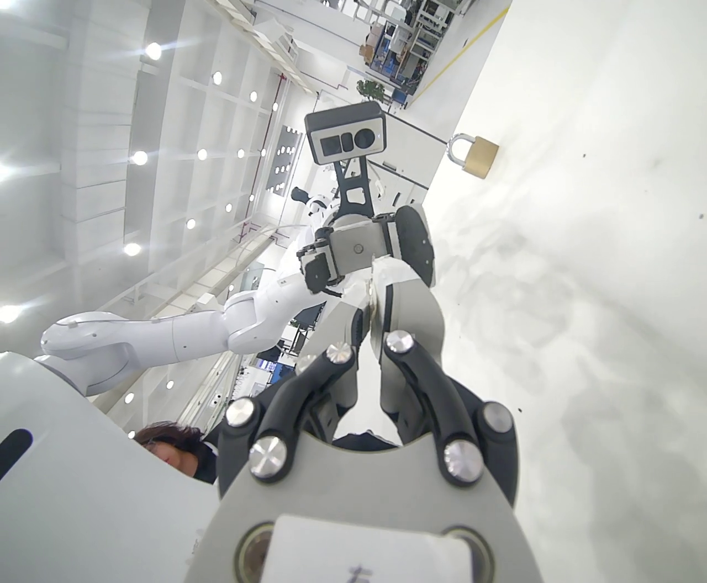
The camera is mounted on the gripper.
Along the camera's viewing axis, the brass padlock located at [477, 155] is 34 cm out.
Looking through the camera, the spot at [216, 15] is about 338 cm away.
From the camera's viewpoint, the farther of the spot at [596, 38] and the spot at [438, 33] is the spot at [438, 33].
